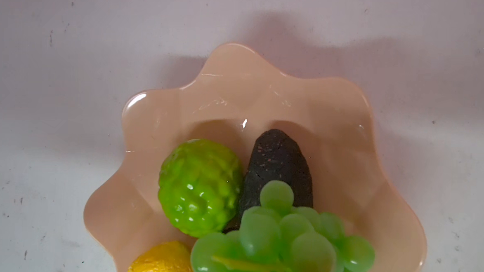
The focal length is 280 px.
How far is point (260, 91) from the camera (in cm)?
22.5
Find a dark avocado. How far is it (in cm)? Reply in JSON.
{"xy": [277, 157], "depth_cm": 20.4}
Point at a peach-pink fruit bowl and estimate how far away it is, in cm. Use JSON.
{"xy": [397, 209], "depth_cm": 17.4}
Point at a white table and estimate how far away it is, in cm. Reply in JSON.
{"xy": [471, 38], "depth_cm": 22.1}
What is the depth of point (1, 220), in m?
0.36
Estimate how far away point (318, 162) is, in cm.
22.8
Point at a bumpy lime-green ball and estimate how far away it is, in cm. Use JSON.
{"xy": [198, 187], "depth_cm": 20.1}
